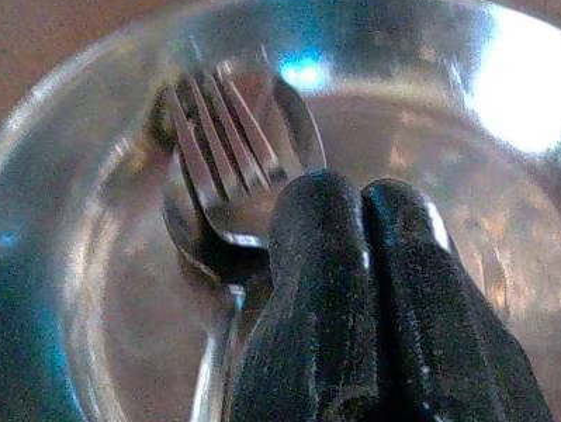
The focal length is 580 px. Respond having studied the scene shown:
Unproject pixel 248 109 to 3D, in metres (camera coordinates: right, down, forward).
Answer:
(-0.008, -0.028, 0.152)

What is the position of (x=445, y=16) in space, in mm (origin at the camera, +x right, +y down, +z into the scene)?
(50, -59, 165)

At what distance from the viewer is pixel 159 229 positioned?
0.151 meters

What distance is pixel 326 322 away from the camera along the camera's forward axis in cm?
6.3

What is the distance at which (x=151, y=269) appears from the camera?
14.6cm

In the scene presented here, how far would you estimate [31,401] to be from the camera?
11.6 centimetres

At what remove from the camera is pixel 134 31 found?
0.162 metres

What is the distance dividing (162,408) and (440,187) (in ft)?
0.306

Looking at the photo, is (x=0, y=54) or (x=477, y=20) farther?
(x=0, y=54)

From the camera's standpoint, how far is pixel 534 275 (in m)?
0.138

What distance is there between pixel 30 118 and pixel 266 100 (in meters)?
0.061

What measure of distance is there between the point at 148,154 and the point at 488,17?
0.350 feet

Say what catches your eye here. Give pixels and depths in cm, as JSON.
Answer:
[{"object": "fork", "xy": [228, 161], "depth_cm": 14.4}]

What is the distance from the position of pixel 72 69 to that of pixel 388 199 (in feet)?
0.348

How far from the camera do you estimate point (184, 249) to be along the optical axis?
0.142 metres

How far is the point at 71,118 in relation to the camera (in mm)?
154

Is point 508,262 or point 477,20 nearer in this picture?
point 508,262
